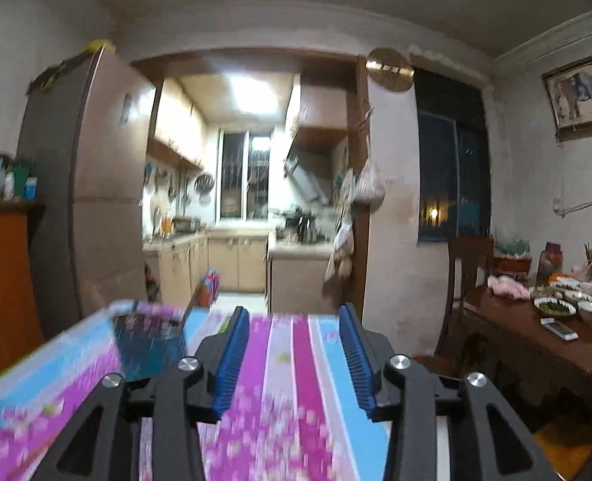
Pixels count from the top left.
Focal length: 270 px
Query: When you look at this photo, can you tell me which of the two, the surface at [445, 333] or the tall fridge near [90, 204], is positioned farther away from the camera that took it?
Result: The surface at [445, 333].
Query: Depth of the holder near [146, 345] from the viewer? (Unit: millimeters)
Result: About 354 mm.
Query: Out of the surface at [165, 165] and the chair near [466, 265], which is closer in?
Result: The chair near [466, 265].
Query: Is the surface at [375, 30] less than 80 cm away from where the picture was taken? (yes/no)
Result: No.
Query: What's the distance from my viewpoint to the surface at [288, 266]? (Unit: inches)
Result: About 71.2 in.
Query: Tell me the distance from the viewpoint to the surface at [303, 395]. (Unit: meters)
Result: About 0.420 m.
